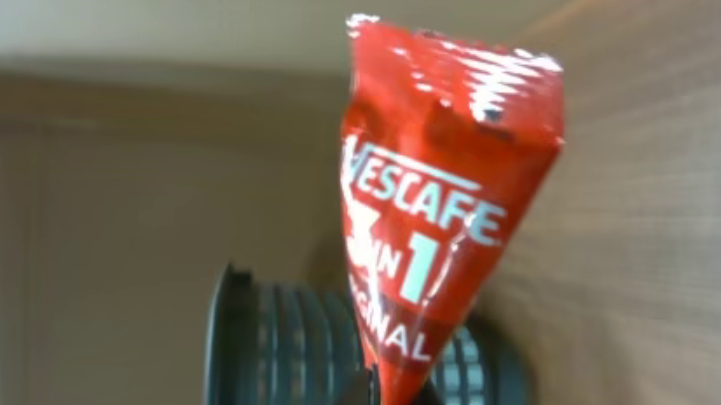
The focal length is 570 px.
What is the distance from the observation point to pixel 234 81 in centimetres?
81.9

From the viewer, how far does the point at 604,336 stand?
0.395 meters

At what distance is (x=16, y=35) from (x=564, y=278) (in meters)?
0.610

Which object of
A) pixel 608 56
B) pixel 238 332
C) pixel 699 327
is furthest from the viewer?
pixel 238 332

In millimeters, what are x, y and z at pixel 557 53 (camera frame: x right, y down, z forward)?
(167, -126, 465)

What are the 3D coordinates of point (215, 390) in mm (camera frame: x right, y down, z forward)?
(-106, 138, 428)

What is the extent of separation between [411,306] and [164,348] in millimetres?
871

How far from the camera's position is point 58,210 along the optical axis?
0.828 m

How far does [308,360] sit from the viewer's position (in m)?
0.460

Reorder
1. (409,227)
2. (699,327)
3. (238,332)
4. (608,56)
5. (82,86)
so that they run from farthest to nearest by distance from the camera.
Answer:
(82,86)
(238,332)
(608,56)
(699,327)
(409,227)

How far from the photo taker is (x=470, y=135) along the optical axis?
75 millimetres

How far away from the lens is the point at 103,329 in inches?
33.69

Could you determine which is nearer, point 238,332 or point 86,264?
point 238,332

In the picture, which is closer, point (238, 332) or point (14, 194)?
point (238, 332)

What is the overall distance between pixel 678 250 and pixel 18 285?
2.772 ft

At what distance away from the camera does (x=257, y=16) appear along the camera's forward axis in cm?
53.2

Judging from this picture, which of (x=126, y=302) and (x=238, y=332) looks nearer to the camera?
(x=238, y=332)

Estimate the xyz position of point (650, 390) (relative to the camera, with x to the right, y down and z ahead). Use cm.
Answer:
(18.2, 11.8, 34.8)

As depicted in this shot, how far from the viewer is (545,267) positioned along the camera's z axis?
0.477 m

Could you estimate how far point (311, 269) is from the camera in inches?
34.97

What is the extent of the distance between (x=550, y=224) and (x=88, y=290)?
2.227ft

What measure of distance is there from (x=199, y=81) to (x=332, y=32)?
305mm

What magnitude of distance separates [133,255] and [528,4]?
2.160 ft
